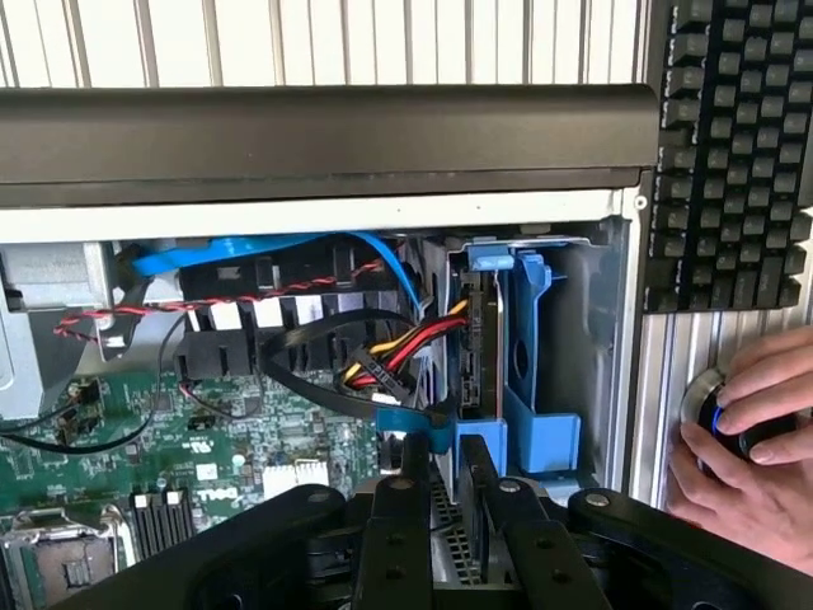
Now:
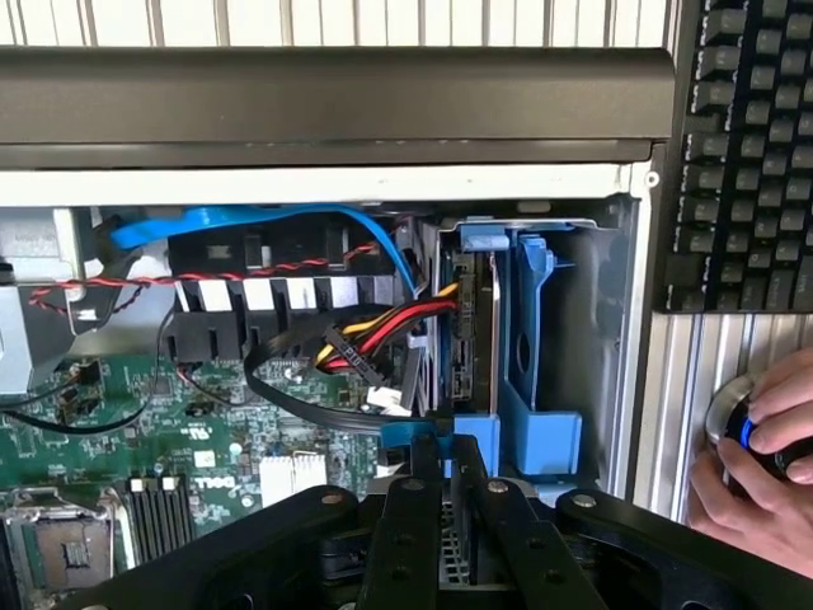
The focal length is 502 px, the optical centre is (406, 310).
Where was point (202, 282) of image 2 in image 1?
[216, 304]
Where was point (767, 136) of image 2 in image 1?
[730, 149]
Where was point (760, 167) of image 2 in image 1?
[724, 177]
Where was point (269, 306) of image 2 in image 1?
[278, 323]
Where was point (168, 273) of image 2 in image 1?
[180, 295]
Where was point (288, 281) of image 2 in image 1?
[297, 299]
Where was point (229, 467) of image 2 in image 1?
[231, 478]
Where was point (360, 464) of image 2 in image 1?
[360, 469]
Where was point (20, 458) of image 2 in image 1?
[18, 480]
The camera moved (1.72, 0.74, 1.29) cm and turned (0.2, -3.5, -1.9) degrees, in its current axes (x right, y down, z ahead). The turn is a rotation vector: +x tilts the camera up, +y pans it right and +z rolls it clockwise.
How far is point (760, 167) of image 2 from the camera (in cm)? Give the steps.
Same point in image 1: (724, 177)
Lens distortion: small
With the camera's turn undone = (724, 177) rotated by (-0.2, 3.5, 1.9) degrees = (773, 185)
Disparity in y = 185 - 167 = 18 px
Pixels from centre = 185 - 310 = -125 px
Depth = (focal length * move down - pixels from centre * move ahead) / disparity = (502 * 0.74 - (-125) * 1.29) / 18 = (371.48 - (-161.25)) / 18 = 532.73 / 18 = 29.6 cm
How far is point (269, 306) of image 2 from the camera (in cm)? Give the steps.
Same point in image 1: (278, 323)
Lens distortion: small
With the camera's turn undone = (278, 323) rotated by (-0.2, 3.5, 1.9) degrees = (310, 321)
Disparity in x = 310 - 269 = 41 px
Pixels from centre = 310 - 406 = -96 px
Depth = (focal length * move right - pixels from centre * move ahead) / disparity = (502 * 1.72 - (-96) * 1.29) / 41 = (863.44 - (-123.84)) / 41 = 987.28 / 41 = 24.1 cm
